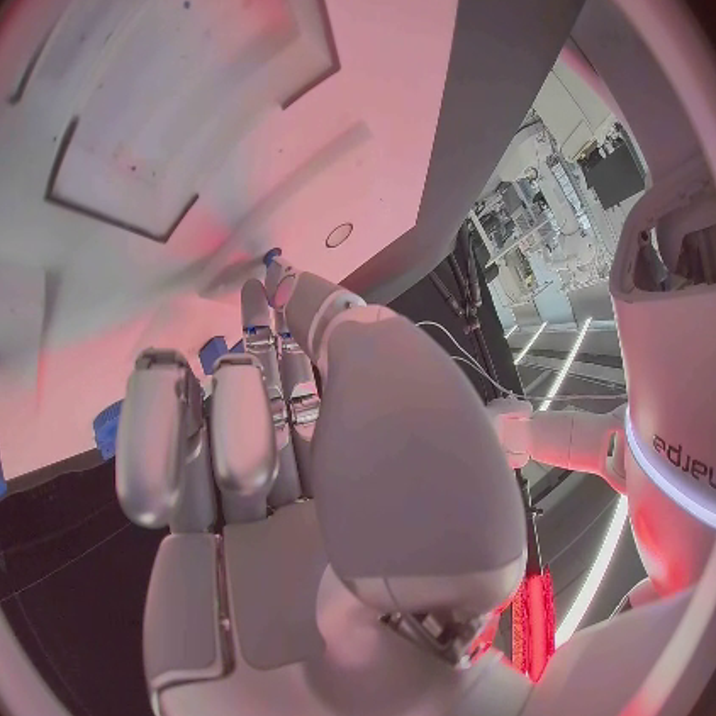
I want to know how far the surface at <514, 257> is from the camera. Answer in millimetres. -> The depth is 3066 millimetres.
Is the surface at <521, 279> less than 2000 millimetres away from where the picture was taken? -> No.
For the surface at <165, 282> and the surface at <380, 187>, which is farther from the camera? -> I think the surface at <380, 187>.
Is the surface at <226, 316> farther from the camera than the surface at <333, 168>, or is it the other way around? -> Farther: the surface at <226, 316>
